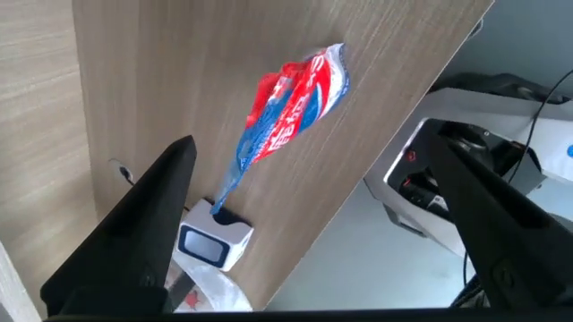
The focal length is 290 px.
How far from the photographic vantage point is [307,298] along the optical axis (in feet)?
5.996

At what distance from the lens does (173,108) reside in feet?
1.492

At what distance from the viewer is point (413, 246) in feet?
4.371

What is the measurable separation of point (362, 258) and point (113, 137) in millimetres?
1299

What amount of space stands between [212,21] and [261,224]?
1.069 feet

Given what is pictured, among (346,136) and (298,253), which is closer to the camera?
(346,136)

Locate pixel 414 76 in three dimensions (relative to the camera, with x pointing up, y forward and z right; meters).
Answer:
(0.090, 0.310, 0.138)

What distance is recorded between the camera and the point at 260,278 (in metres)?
0.597

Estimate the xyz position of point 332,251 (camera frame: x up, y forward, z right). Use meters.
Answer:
(-0.484, 1.542, 0.248)

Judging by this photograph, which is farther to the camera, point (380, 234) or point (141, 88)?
point (380, 234)

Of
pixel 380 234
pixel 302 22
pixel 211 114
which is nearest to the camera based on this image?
pixel 302 22

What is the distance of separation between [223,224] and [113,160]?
277mm

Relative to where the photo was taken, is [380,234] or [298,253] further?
[380,234]

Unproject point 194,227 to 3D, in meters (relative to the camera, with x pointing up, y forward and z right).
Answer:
(-0.111, 0.479, -0.149)

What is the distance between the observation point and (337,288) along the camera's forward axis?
166.8 centimetres

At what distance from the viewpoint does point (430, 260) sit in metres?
1.332

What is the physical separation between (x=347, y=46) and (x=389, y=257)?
1.322 meters

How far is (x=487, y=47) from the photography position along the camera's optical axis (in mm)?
913

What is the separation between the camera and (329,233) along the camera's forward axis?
4.864 ft

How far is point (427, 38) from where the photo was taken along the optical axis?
289 mm

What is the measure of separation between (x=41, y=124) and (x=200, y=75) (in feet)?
0.897

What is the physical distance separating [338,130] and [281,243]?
9.81 inches

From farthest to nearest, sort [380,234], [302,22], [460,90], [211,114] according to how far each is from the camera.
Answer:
[380,234], [460,90], [211,114], [302,22]
